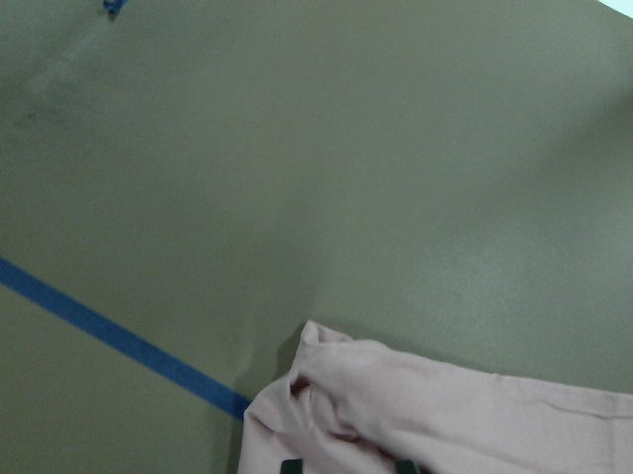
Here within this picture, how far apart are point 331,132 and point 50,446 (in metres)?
0.214

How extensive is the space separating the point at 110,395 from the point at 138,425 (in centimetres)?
1.9

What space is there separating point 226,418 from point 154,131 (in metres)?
0.156

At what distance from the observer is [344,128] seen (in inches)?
11.09

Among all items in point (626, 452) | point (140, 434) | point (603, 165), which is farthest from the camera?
point (603, 165)

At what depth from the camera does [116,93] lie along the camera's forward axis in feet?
0.837

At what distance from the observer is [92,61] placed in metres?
0.257

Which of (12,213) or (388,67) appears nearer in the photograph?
(12,213)

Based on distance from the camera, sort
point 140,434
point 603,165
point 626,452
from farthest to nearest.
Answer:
point 603,165 → point 626,452 → point 140,434

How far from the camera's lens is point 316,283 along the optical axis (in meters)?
0.249

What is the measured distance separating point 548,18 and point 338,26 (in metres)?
0.176

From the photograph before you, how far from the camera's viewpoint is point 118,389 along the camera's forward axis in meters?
0.211

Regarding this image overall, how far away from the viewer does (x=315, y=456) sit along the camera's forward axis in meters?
0.217

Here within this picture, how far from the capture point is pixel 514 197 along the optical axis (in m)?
0.299

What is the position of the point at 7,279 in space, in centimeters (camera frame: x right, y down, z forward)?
(-14.5, 1.9, 21.5)

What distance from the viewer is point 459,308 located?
0.266m

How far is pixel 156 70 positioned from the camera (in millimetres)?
265

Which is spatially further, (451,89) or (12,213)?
(451,89)

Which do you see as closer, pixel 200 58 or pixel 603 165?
pixel 200 58

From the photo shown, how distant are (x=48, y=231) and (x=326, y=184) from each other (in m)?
0.147

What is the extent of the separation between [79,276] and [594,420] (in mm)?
293

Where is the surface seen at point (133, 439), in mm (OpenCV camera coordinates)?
(-83, 90, 207)

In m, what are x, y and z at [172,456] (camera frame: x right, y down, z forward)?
(-0.065, 0.099, 0.208)
